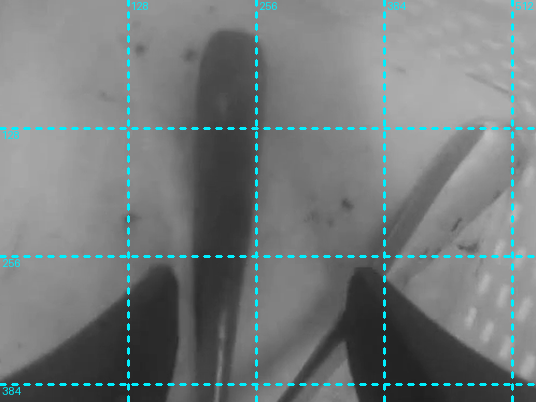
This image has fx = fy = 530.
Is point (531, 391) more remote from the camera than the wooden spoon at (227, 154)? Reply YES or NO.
NO

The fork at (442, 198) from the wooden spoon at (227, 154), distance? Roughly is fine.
about 2 in

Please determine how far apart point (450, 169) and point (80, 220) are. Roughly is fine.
about 4 in

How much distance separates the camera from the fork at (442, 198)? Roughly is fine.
about 5 in

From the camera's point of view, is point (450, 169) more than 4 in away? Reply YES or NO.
YES

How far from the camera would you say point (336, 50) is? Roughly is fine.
about 5 in

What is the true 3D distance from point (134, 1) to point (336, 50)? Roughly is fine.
about 2 in

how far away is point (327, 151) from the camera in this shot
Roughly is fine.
about 5 in

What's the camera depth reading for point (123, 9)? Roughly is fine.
about 5 in

